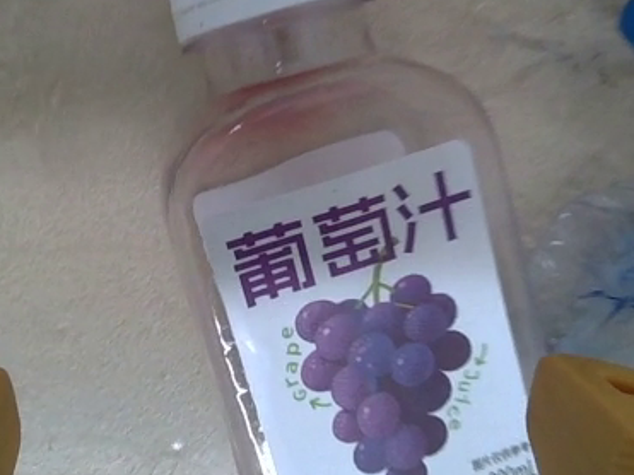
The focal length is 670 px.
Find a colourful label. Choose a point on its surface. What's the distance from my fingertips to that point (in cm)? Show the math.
Where the fingertips would meet: at (267, 390), depth ≈ 9.4 cm
Colourful label: at (358, 281), depth ≈ 12.4 cm
Forward = object depth - fingertip depth = 12.4 - 9.4 = 3.0 cm
Right of the fingertips ≈ 1.7 cm
Down from the fingertips ≈ -1.0 cm
Distance = sqrt(forward^2 + right^2 + down^2) = sqrt(3.0^2 + 1.7^2 + (-1.0)^2) = 3.6 cm
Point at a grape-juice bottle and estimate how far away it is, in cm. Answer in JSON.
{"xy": [342, 224], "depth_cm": 12.1}
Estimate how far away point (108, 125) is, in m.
0.154
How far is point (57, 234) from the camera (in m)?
0.155
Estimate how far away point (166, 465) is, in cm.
16.4
